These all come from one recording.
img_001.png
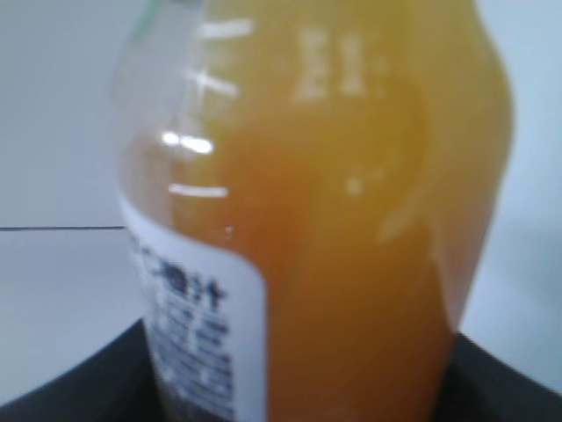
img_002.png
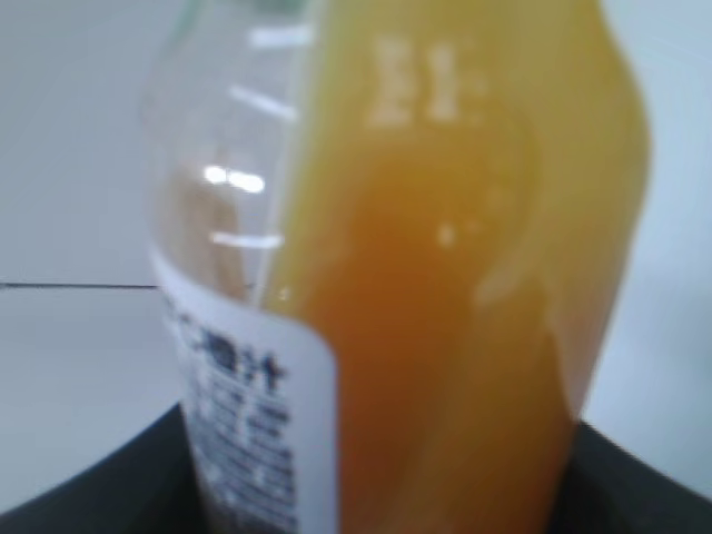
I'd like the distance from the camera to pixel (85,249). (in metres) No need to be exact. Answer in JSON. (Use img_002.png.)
{"answer_m": 0.33}
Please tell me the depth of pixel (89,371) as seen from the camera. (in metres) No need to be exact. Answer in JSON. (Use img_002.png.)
{"answer_m": 0.34}
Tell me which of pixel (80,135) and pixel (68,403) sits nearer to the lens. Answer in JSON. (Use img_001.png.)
{"answer": "pixel (68,403)"}
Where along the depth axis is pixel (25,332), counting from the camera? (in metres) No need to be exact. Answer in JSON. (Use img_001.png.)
{"answer_m": 0.33}
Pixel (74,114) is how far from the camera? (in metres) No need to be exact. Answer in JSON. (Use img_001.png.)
{"answer_m": 0.32}
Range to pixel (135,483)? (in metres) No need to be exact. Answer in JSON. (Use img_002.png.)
{"answer_m": 0.07}
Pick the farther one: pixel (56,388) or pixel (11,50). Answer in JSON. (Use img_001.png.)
{"answer": "pixel (11,50)"}
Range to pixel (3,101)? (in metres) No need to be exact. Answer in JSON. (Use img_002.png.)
{"answer_m": 0.29}
